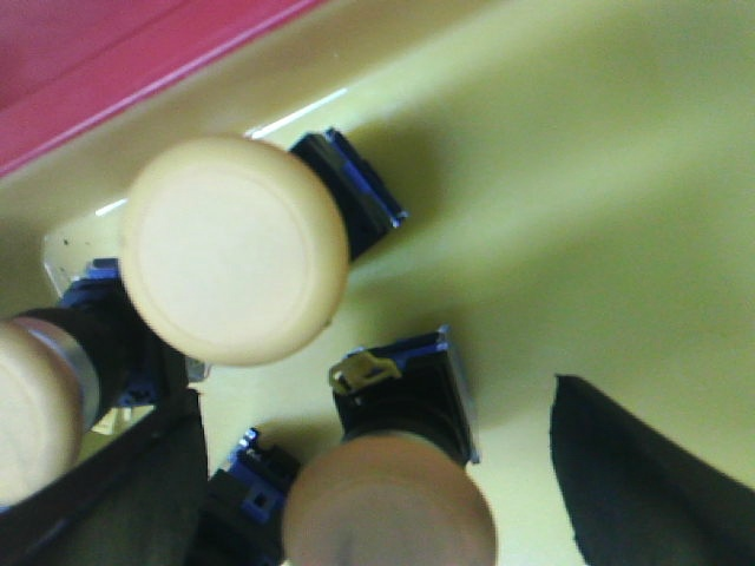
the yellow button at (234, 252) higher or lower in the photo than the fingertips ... higher
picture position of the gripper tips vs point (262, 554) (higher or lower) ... higher
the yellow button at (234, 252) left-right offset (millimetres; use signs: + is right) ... -25
